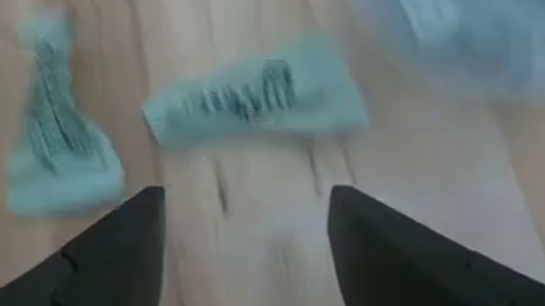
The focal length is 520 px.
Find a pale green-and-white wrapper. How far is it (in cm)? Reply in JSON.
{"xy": [287, 92], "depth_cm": 14.5}
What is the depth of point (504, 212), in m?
0.138
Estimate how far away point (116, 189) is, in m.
0.141
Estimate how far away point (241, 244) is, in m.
0.139
